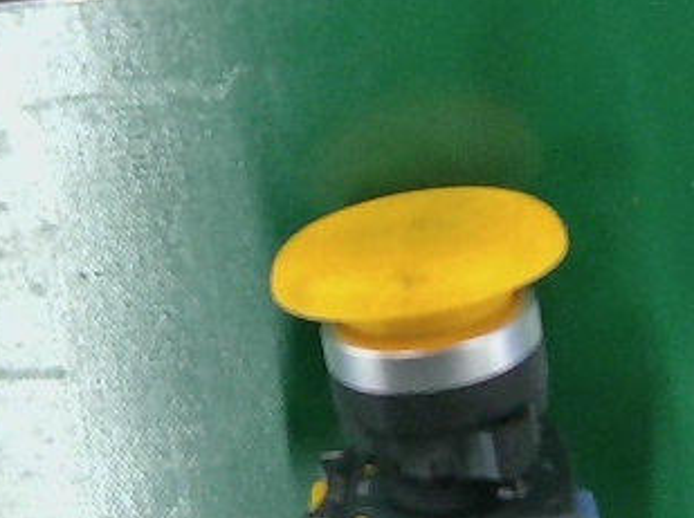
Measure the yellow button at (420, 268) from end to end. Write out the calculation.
Physical size ≈ 4.3 cm
Endpoints: (272, 287), (566, 250)
Size in pixels = √((566 − 272)² + (287 − 250)²) = 296 px
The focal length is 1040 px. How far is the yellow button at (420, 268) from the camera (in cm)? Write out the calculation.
Distance = focal length × physical size ÷ size in pixels = 1040 × 4.3 ÷ 296 = 15.1 cm
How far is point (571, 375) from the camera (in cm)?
16.4
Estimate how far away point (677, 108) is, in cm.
15.5
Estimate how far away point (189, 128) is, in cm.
15.9
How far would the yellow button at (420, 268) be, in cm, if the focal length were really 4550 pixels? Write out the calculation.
Distance = focal length × physical size ÷ size in pixels = 4550 × 4.3 ÷ 296 = 66.1 cm
